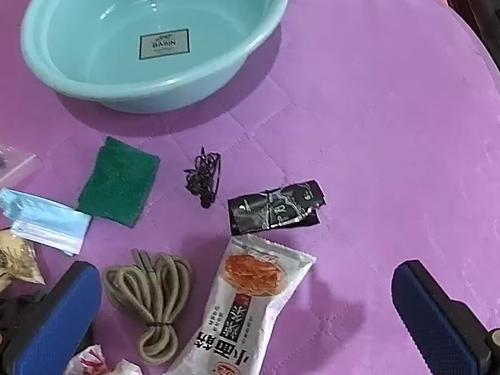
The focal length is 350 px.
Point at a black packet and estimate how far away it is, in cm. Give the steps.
Pixel: (292, 205)
Endpoints: (229, 219), (324, 200)
Size in the image = √((324 - 229)² + (219 - 200)²) = 97 px
Real size ≈ 7.8 cm
Depth = focal length · real size / size in the image = 350 · 7.8 / 97 = 28.1 cm
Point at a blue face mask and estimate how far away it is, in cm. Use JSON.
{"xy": [50, 223], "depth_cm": 25.8}
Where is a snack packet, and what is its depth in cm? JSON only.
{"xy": [219, 363], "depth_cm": 23.7}
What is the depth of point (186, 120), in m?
0.346
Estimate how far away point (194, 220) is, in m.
0.305
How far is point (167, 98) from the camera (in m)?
0.300
